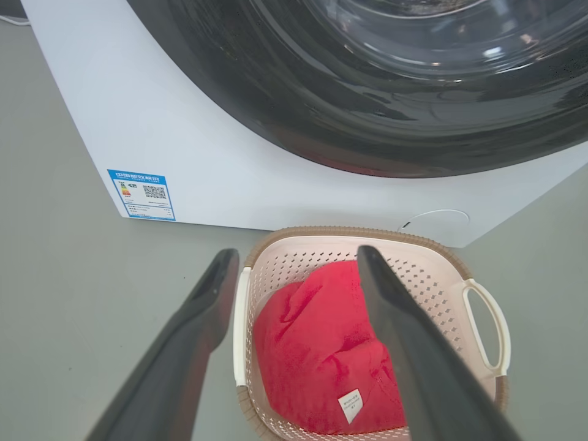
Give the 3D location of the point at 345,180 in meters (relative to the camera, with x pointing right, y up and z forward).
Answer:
(0.064, 0.050, 0.366)

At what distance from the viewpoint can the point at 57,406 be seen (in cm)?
35.2

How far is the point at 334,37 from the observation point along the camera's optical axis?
221mm

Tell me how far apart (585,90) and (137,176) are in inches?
18.17

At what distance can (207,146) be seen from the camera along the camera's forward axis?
1.065 ft

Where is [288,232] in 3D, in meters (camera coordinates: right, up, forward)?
(-0.006, -0.014, 0.356)

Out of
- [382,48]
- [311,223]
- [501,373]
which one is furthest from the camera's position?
[311,223]

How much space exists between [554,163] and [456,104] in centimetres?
20.0

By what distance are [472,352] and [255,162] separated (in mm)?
341

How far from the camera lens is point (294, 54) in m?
0.22

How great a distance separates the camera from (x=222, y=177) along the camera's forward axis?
0.37 meters

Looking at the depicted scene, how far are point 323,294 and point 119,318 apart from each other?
0.28 metres

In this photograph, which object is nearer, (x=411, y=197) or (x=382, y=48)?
(x=382, y=48)

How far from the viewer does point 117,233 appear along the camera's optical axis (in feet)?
1.54

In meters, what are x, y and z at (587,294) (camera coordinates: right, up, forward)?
(0.618, -0.157, 0.589)

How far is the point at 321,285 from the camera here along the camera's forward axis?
1.275 ft

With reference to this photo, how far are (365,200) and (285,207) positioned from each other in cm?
11.4

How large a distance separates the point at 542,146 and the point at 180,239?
0.47 m

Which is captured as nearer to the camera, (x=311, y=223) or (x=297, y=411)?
(x=297, y=411)

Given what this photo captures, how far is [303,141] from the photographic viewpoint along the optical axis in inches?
10.67

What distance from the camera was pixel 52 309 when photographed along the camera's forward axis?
40.3 centimetres

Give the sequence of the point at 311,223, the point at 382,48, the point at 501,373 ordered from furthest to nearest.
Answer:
the point at 311,223 → the point at 501,373 → the point at 382,48
